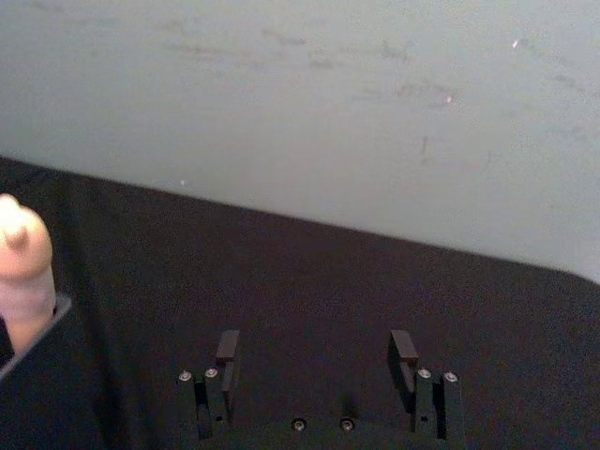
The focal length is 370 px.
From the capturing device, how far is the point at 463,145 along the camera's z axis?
0.347 metres

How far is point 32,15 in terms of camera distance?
0.355m

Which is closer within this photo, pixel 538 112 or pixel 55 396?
pixel 55 396

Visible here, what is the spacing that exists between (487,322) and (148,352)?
0.901ft

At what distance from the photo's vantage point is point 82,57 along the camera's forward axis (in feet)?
1.207

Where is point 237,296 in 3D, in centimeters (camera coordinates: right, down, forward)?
(-5.0, 6.0, 30.8)

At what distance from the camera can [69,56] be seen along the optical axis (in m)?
0.371

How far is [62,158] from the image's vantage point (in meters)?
0.441

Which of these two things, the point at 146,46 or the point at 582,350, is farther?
the point at 146,46

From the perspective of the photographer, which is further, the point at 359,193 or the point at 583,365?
the point at 359,193

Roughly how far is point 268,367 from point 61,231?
0.795 ft

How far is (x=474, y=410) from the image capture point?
25.0 centimetres

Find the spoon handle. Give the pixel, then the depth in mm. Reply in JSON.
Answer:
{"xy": [21, 272], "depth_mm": 104}

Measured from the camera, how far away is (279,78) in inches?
13.56

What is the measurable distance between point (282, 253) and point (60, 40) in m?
0.305

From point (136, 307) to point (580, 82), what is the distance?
1.321ft

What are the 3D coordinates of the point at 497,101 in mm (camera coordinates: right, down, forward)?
(175, -109, 321)

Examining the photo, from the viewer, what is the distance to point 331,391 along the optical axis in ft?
0.817
